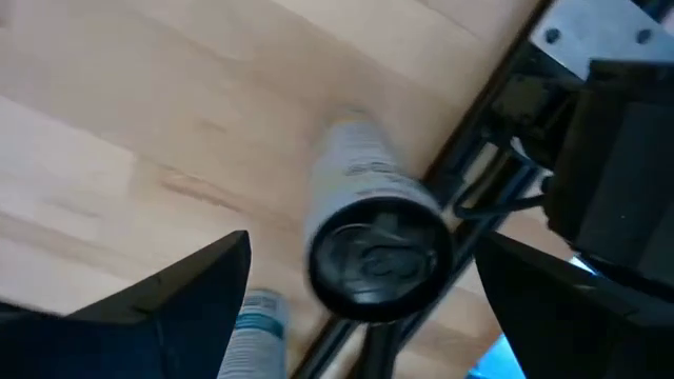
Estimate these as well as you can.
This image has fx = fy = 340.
Point to a slim can. If something is missing from the image, reply NOT_FOUND.
x=375, y=227

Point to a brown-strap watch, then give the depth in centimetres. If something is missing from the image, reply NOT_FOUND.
NOT_FOUND

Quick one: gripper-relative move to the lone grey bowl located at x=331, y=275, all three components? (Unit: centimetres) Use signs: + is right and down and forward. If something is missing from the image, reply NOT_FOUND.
NOT_FOUND

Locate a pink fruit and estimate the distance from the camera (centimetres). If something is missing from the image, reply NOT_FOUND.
NOT_FOUND

